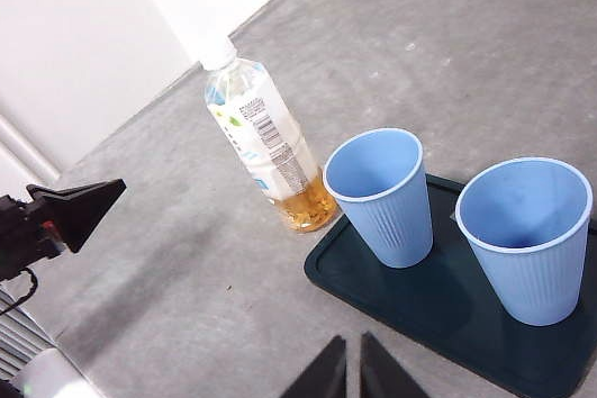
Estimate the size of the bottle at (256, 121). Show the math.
Physical span ≈ 21.1 cm
Edge pixels: (208, 41), (319, 226)
Apparent span = √((319 - 208)² + (226 - 41)²) = 216 px
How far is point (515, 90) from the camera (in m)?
0.575
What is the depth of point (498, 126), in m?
0.548
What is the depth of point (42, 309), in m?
0.623
